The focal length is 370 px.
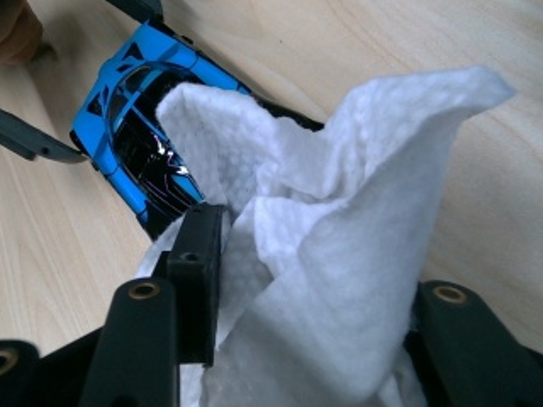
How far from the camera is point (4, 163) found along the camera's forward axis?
22.2 cm

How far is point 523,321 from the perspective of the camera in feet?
0.331

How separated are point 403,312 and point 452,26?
0.103 m

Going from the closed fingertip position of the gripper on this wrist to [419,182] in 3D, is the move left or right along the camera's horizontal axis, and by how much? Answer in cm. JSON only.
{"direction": "right", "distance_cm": 3.5}

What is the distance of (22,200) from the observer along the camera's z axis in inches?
8.02

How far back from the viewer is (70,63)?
0.716 ft

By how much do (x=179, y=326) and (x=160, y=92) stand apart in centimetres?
11.0

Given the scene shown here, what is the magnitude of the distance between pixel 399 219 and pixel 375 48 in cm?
8.1

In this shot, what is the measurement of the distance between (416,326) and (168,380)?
0.152 ft

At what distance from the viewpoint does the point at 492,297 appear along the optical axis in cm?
10.5

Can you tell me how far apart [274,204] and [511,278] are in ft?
0.220

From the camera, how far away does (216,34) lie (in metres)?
0.172

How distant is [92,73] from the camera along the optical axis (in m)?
0.206

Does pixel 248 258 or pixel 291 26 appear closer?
pixel 248 258

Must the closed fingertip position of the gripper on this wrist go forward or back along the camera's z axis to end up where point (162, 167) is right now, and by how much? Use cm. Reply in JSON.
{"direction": "forward", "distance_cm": 2.9}

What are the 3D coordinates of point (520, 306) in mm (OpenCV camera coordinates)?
(65, 27, 102)

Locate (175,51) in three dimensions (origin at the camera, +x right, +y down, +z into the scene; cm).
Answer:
(-4.0, -6.3, 14.8)

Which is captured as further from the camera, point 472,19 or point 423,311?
point 472,19

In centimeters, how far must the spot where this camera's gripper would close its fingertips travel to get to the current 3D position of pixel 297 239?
2.4

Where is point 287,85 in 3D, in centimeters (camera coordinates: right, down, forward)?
(0.6, -4.7, 14.9)

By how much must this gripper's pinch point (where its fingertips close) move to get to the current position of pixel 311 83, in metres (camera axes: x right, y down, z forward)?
(0.017, -0.055, 0.032)

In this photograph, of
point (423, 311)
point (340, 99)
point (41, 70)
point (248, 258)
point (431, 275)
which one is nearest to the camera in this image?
point (423, 311)

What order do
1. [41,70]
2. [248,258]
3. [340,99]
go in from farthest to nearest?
[41,70] → [340,99] → [248,258]

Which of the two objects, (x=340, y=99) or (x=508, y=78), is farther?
(x=340, y=99)

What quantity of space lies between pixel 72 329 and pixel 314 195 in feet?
0.450

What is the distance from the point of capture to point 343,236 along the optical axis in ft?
0.271

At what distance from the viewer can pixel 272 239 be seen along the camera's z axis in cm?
9.1
